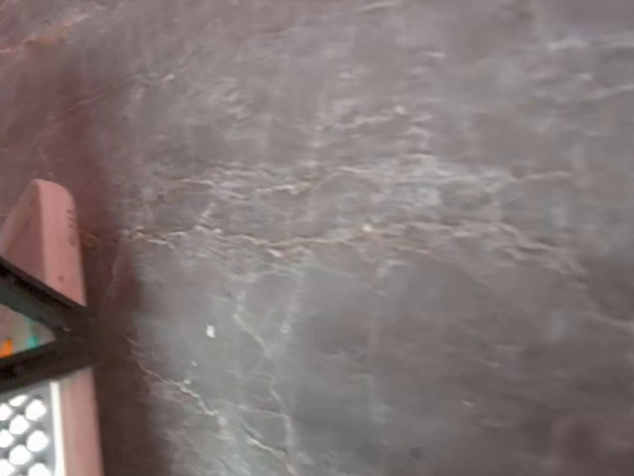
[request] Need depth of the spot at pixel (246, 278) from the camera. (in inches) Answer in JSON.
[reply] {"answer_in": 7.0}
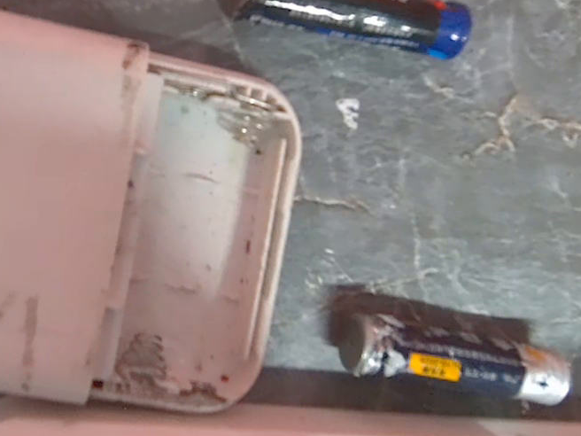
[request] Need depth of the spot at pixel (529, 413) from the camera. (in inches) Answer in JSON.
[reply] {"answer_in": 5.5}
